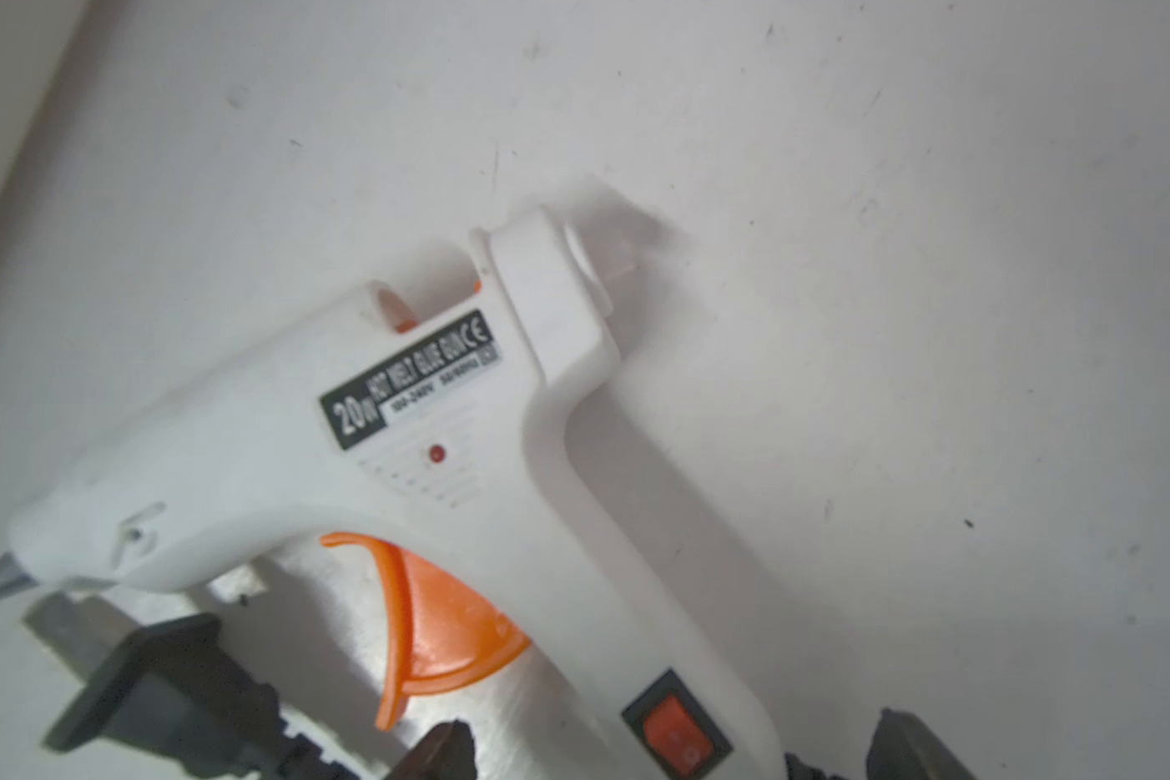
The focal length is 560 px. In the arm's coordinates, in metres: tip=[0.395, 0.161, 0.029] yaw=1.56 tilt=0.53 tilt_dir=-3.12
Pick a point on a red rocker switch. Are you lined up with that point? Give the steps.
Red rocker switch: pixel (679, 732)
Where the gripper would land: (638, 733)
Error right in the image ≈ 0.006 m
Error up in the image ≈ 0.002 m
Image right, in the arm's axes = (cos(yaw), sin(yaw)) = (cos(1.56), sin(1.56)) = (0.011, 1.000)
Image up, in the arm's axes = (-sin(yaw), cos(yaw)) = (-1.000, 0.011)
Move = error right * image right + error up * image up = 0.006 * (0.011, 1.000) + 0.002 * (-1.000, 0.011) = (-0.002, 0.006) m
New position = tip + move = (0.395, 0.161) + (-0.002, 0.006) = (0.393, 0.167) m
Distance to move = sqrt((-0.002)^2 + 0.006^2) = 0.006 m
Lined up (within 0.02 m)? 0.006 < 0.02, so yes
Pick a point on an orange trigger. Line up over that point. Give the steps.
Orange trigger: pixel (441, 624)
Where the gripper would land: (638, 733)
Error right in the image ≈ -0.038 m
Error up in the image ≈ 0.013 m
Image right, in the arm's axes = (cos(yaw), sin(yaw)) = (cos(1.56), sin(1.56)) = (0.011, 1.000)
Image up, in the arm's axes = (-sin(yaw), cos(yaw)) = (-1.000, 0.011)
Move = error right * image right + error up * image up = -0.038 * (0.011, 1.000) + 0.013 * (-1.000, 0.011) = (-0.013, -0.038) m
New position = tip + move = (0.395, 0.161) + (-0.013, -0.038) = (0.382, 0.123) m
Distance to move = sqrt((-0.013)^2 + (-0.038)^2) = 0.040 m
Lined up already (within 0.02 m)? 0.040 >= 0.02, so no
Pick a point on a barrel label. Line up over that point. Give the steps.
Barrel label: pixel (408, 382)
Where the gripper would land: (638, 733)
Error right in the image ≈ -0.037 m
Error up in the image ≈ 0.054 m
Image right, in the arm's axes = (cos(yaw), sin(yaw)) = (cos(1.56), sin(1.56)) = (0.011, 1.000)
Image up, in the arm's axes = (-sin(yaw), cos(yaw)) = (-1.000, 0.011)
Move = error right * image right + error up * image up = -0.037 * (0.011, 1.000) + 0.054 * (-1.000, 0.011) = (-0.054, -0.036) m
New position = tip + move = (0.395, 0.161) + (-0.054, -0.036) = (0.341, 0.125) m
Distance to move = sqrt((-0.054)^2 + (-0.036)^2) = 0.065 m
Lined up already (within 0.02 m)? 0.065 >= 0.02, so no
